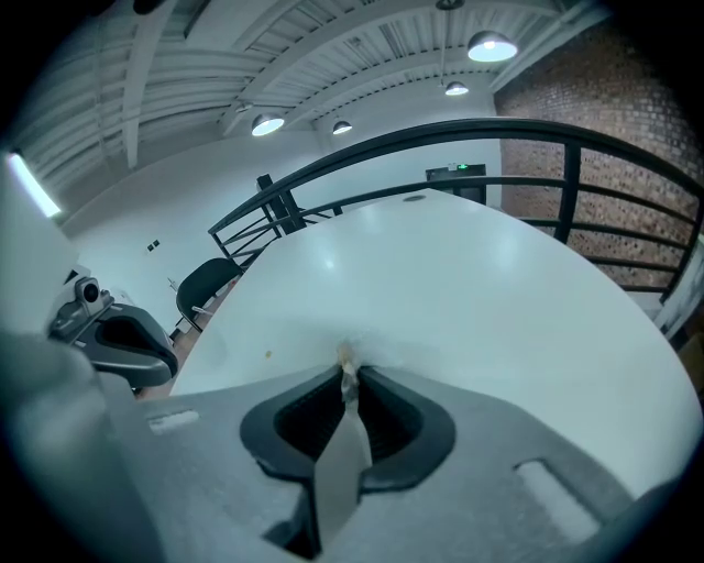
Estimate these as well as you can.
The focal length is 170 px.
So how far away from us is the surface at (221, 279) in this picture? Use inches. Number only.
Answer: 33.2
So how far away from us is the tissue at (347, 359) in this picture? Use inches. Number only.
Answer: 4.1
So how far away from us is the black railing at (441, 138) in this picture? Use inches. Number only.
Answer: 17.3
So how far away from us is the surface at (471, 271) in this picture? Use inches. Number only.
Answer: 6.3
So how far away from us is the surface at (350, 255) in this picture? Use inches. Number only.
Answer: 10.9
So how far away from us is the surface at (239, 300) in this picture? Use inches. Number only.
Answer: 11.5
